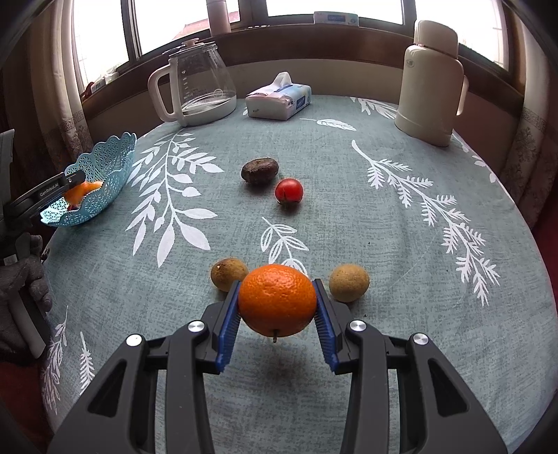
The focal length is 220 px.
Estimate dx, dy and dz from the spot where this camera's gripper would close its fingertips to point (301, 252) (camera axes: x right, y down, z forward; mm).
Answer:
(19, -19, 46)

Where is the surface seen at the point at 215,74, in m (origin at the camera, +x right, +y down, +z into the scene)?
(-0.134, -0.340, 0.365)

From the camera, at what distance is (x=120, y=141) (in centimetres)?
29.6

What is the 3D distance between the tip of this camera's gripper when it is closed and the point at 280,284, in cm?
3.9

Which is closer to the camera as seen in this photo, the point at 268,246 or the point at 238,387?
the point at 238,387

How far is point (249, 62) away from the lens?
1.608 ft

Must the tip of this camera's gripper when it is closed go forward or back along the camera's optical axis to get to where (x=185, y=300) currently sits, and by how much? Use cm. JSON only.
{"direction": "forward", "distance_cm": 2.1}

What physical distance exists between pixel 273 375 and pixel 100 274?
7.86 inches

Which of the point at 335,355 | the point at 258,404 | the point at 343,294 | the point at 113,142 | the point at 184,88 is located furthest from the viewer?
the point at 184,88

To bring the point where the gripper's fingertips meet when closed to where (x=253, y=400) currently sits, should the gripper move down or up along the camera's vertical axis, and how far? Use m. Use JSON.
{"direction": "down", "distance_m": 0.066}

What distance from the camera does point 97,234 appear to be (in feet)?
0.699

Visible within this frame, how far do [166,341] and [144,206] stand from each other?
0.229 meters

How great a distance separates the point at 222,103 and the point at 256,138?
0.642 feet

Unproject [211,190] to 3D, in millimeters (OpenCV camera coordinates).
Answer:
(-77, -48, 242)

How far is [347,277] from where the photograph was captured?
0.131 meters

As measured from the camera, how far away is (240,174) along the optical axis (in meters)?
0.259

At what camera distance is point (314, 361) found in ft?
0.379

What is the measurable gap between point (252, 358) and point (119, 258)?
0.174 meters

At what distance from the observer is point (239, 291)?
101 millimetres

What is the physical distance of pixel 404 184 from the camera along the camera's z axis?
0.220 m

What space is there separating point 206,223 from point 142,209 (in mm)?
107

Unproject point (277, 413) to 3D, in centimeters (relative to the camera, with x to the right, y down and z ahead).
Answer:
(0.0, 10.9, 9.3)

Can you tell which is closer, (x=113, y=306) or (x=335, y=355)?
(x=335, y=355)

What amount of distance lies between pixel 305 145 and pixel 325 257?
0.601 ft

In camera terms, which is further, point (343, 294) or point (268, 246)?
point (268, 246)

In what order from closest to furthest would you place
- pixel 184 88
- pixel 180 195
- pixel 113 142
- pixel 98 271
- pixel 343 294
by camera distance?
pixel 343 294
pixel 98 271
pixel 180 195
pixel 113 142
pixel 184 88

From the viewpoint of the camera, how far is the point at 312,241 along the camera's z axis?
0.595 feet
